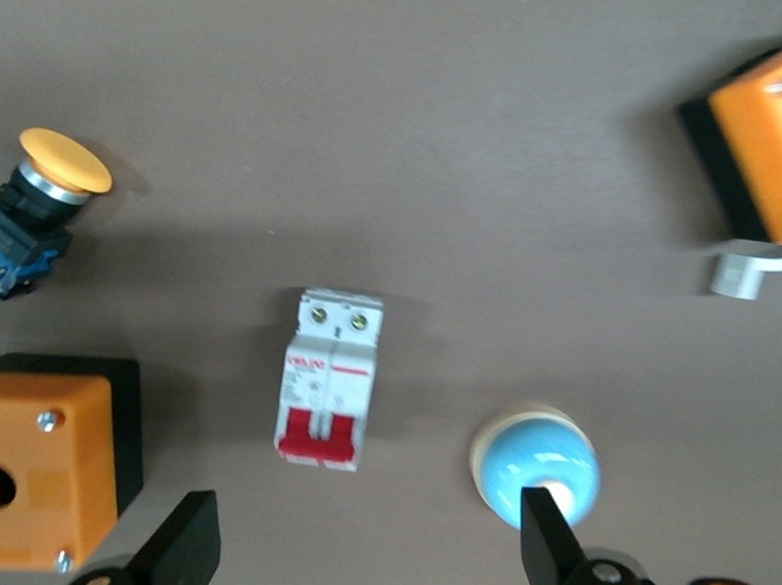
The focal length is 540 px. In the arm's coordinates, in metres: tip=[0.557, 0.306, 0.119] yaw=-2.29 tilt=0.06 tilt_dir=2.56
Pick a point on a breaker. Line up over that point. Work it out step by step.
Breaker: pixel (332, 351)
Going straight down, the gripper lands at: (380, 377)
Offset right in the picture ≈ -0.017 m
Offset up in the picture ≈ 0.030 m
Picture right, in the arm's axes = (cos(yaw), sin(yaw)) = (cos(-2.29), sin(-2.29)) = (-0.659, -0.752)
Picture up, in the arm's axes = (-sin(yaw), cos(yaw)) = (0.752, -0.659)
Move = offset right × picture right + offset up × picture up = -0.017 × (-0.659, -0.752) + 0.030 × (0.752, -0.659) = (0.034, -0.007) m
New position = tip + move = (0.557, 0.306) + (0.034, -0.007) = (0.591, 0.299) m
Length of the move = √(0.034² + (-0.007)²) = 0.035 m
Already lined up (within 0.02 m)? 0.035 ≥ 0.02, so no
